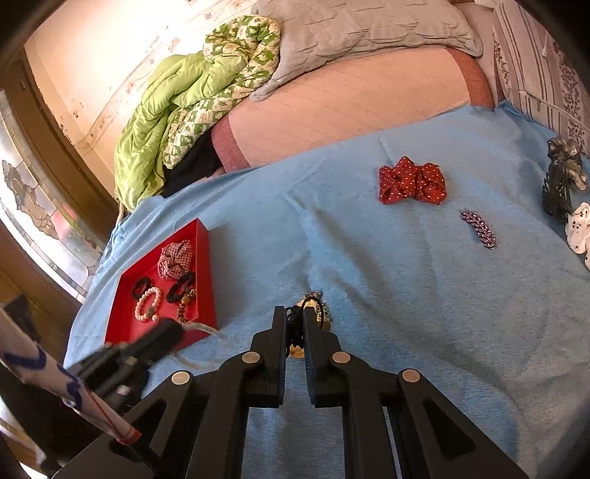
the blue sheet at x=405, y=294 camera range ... 7.3 inches
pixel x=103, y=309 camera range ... 16.1 inches
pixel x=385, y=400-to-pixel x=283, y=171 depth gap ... 15.5 inches
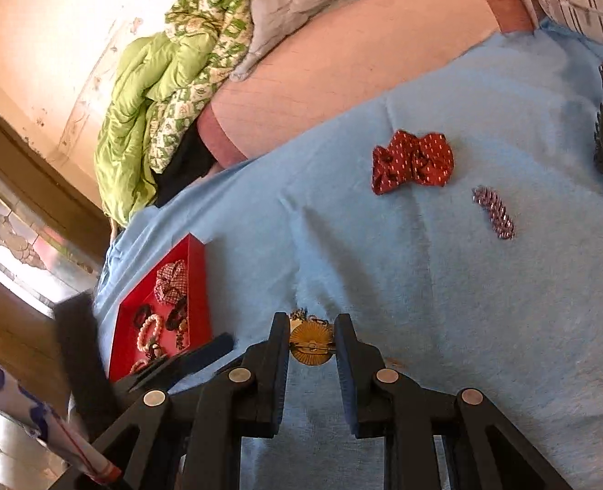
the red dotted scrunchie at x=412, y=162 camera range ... 9.7 inches
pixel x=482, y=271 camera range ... 6.9 inches
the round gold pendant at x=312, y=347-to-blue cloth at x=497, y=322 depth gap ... 1.3 inches
